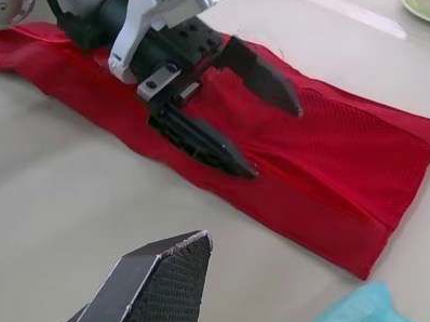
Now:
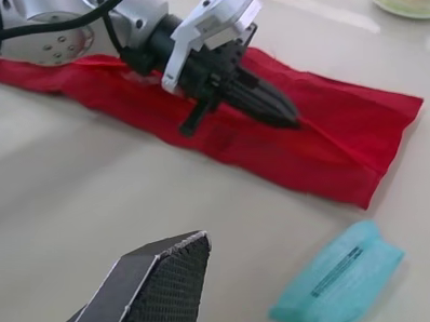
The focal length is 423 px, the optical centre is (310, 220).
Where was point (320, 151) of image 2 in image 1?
[325, 183]
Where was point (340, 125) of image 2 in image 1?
[353, 151]
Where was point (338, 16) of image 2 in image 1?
[361, 18]
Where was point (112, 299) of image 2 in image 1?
on the gripper
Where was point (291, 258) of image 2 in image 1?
out of view
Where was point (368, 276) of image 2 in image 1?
out of view
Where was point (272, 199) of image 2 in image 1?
[259, 240]
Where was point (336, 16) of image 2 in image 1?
[359, 18]
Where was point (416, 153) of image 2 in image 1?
out of view
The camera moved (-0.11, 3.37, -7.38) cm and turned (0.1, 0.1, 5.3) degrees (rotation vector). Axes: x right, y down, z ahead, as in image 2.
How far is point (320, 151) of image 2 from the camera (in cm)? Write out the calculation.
Match in image 1: (325, 183)
Lens distortion: small
Without the rotation = (325, 183) rotated by (-0.1, -0.1, -5.3) degrees = (321, 183)
Parallax in y = 183 − 151 = 32 px
Pixels from centre = 183 − 220 = -37 px
Depth = (focal length × move down − pixels from centre × move ahead) / parallax = (423 × 3.37 − (-37) × (-7.38)) / 32 = (1425.51 − 273.06) / 32 = 1152.45 / 32 = 36.0 cm
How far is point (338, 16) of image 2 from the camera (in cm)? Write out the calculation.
Match in image 1: (361, 18)
Lens distortion: small
Without the rotation = (361, 18) rotated by (-0.1, -0.1, -5.3) degrees = (341, 15)
Parallax in x = 341 − 338 = 3 px, too small to triangulate
Estimated depth ≈ 59.0 cm
